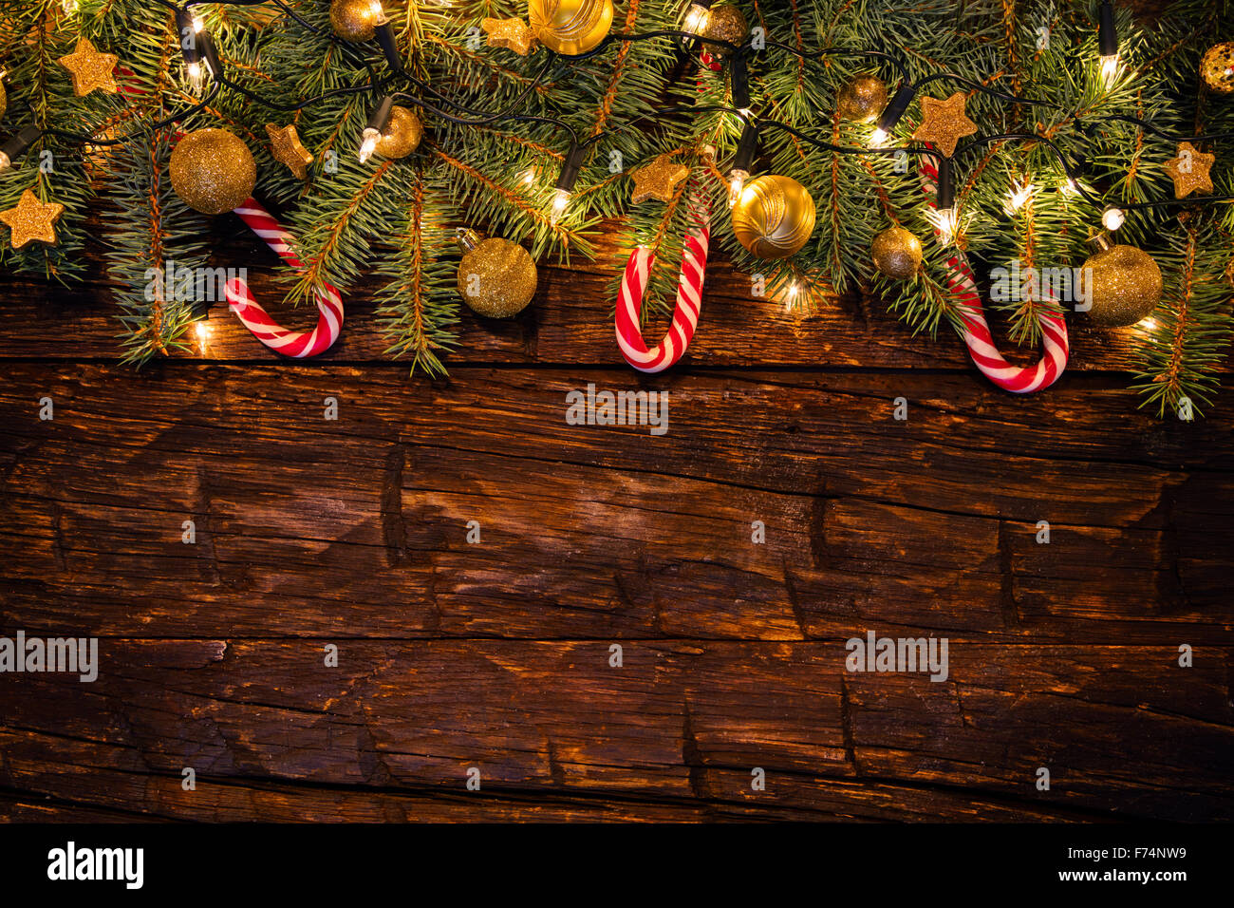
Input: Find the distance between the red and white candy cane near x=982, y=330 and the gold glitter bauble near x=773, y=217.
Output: 0.110 m
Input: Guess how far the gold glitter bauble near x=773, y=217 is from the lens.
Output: 0.361 m
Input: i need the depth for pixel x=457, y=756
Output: 0.405 m
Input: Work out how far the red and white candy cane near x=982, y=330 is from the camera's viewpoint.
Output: 0.403 m
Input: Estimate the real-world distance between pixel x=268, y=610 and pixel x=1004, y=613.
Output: 0.314 m
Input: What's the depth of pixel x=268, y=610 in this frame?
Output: 0.405 m
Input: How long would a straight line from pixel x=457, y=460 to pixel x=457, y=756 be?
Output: 0.125 m
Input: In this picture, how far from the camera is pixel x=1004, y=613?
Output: 0.411 m
